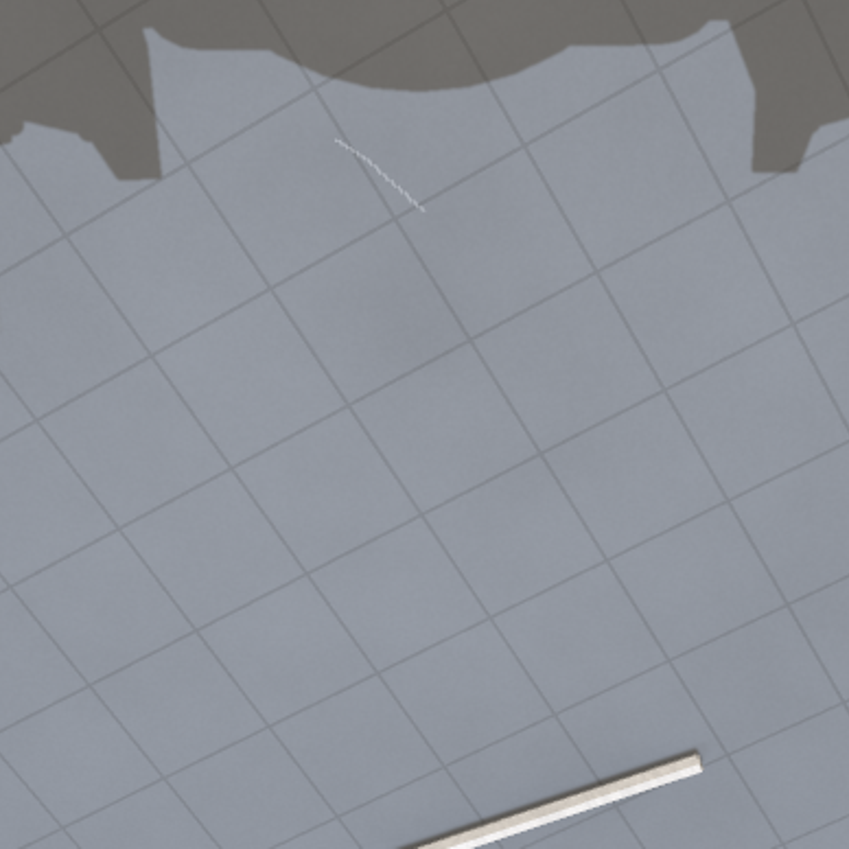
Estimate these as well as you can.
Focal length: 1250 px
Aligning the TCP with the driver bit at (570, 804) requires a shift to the right.
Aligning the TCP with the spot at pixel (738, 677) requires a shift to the right.
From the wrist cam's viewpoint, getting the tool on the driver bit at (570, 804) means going down.
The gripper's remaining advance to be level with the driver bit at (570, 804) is 9 cm.
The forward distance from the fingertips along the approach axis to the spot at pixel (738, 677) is 9 cm.
